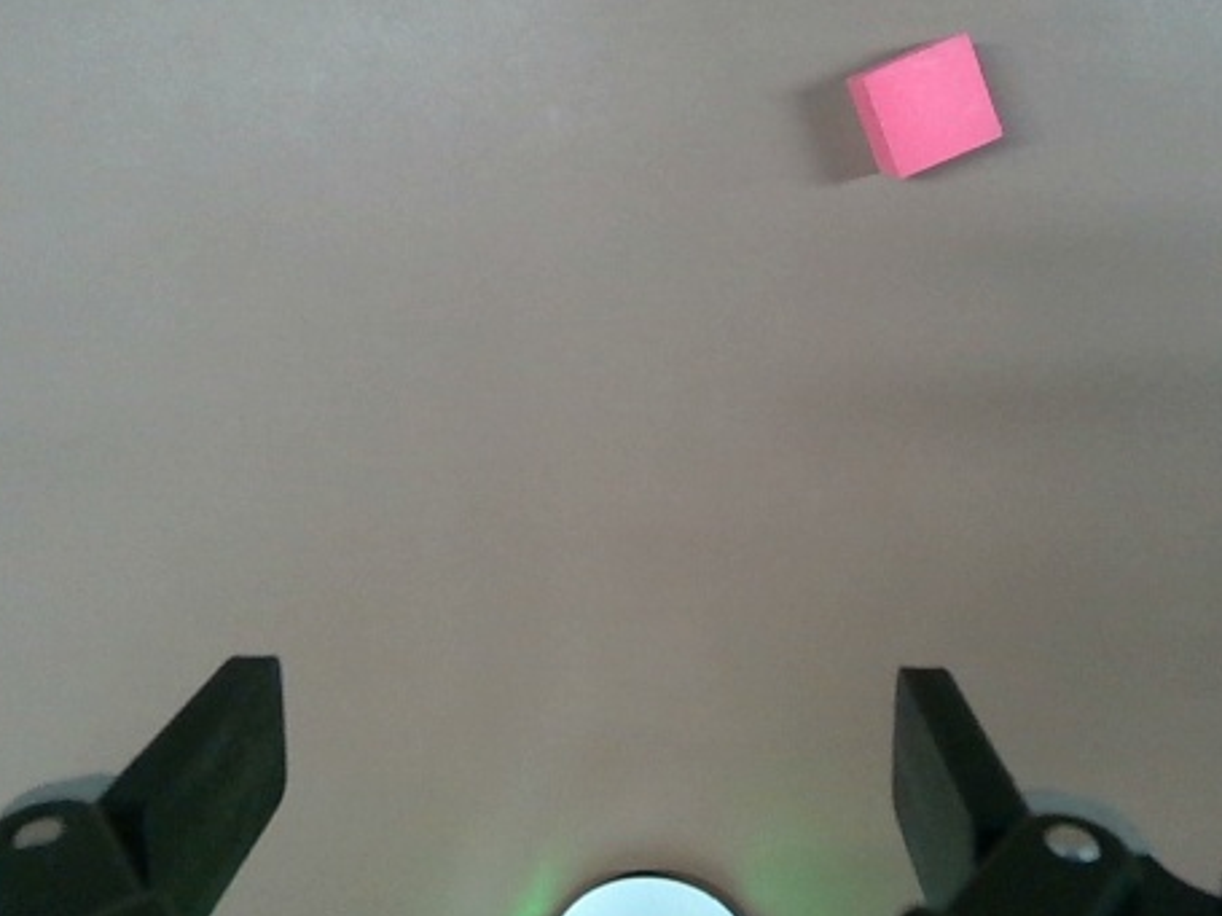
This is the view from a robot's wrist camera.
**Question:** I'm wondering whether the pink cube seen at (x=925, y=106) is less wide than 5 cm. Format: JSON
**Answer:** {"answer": false}

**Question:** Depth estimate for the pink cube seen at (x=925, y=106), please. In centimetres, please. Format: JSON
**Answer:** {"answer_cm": 56.0}

